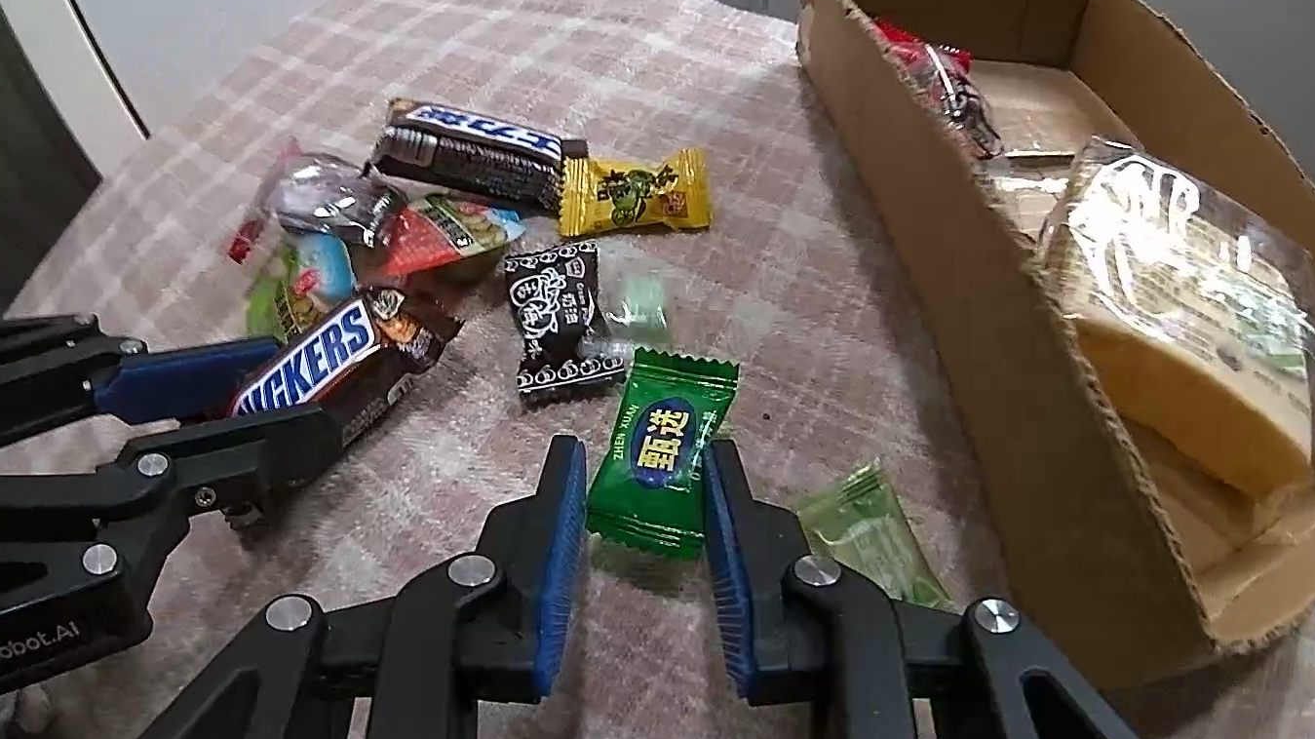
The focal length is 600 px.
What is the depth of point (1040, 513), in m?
0.10
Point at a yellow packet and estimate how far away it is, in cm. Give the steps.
Pixel: (601, 196)
Edges: (561, 196), (706, 187)
Apparent size = √((706 − 561)² + (196 − 187)²) = 145 px
True size ≈ 4.6 cm
Distance = focal length × true size ÷ apparent size = 600 × 4.6 ÷ 145 = 19.0 cm
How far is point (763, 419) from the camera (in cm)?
14.8
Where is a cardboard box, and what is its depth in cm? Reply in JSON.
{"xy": [1105, 552], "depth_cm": 7.4}
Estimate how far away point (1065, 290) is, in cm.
12.2
